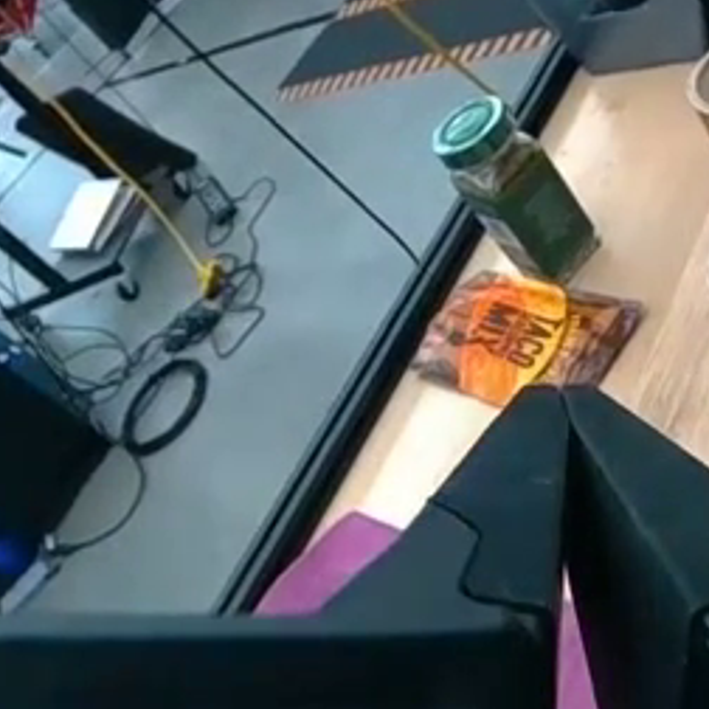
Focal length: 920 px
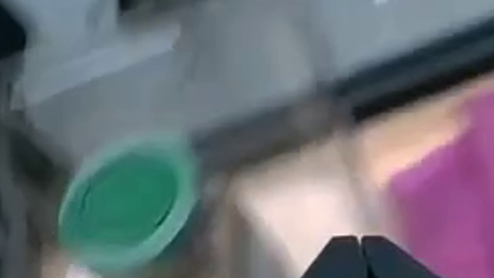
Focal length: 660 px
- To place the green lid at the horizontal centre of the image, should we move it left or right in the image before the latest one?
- left
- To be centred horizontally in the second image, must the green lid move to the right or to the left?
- right
